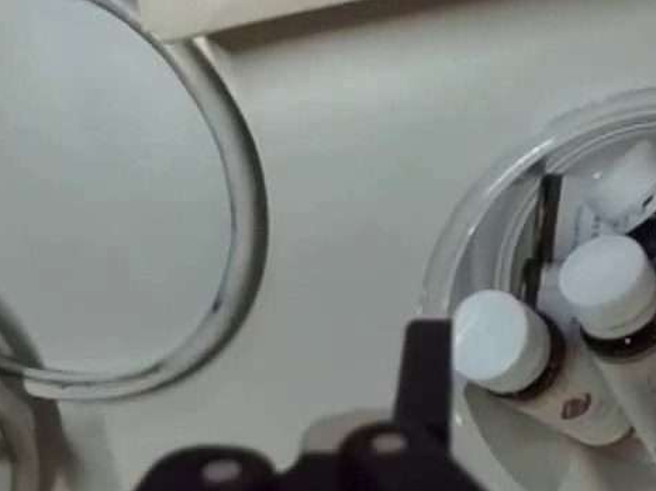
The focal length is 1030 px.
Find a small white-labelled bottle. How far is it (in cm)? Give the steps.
Pixel: (514, 351)
Edges: (519, 408), (564, 335)
Span in the image = √((564 - 519)² + (408 - 335)²) = 86 px
Physical span ≈ 2.1 cm
Distance = focal length · physical span / span in the image = 1030 · 2.1 / 86 = 25.2 cm
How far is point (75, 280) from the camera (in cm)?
32.8
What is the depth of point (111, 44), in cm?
31.2
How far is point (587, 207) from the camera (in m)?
0.27
